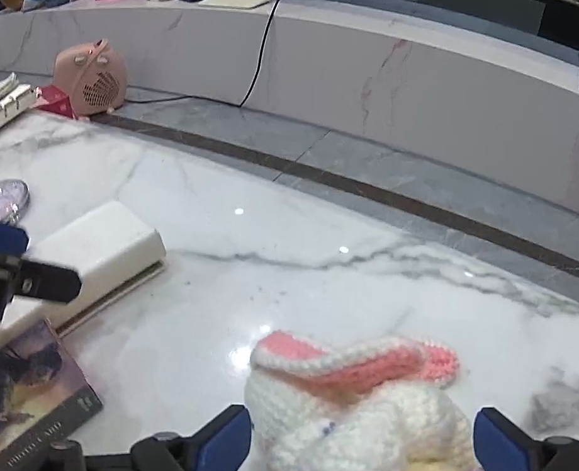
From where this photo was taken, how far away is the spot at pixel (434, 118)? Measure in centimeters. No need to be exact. The camera sees the spot at pixel (434, 118) at a depth of 111 centimeters.
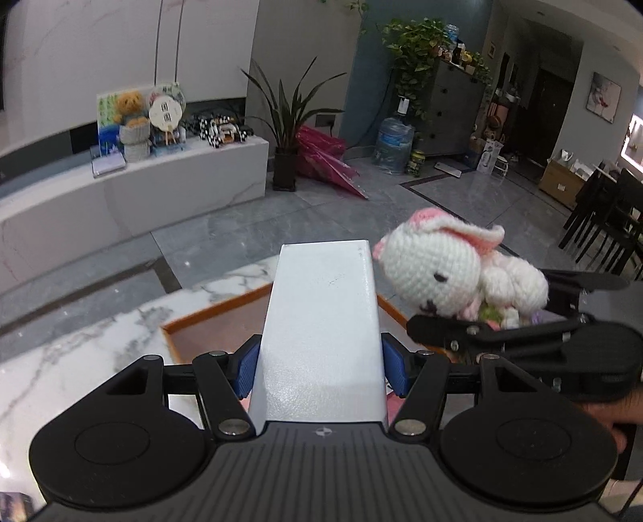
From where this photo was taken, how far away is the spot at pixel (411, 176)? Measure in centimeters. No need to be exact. The camera sees the spot at pixel (411, 176) at a depth of 214 centimeters.
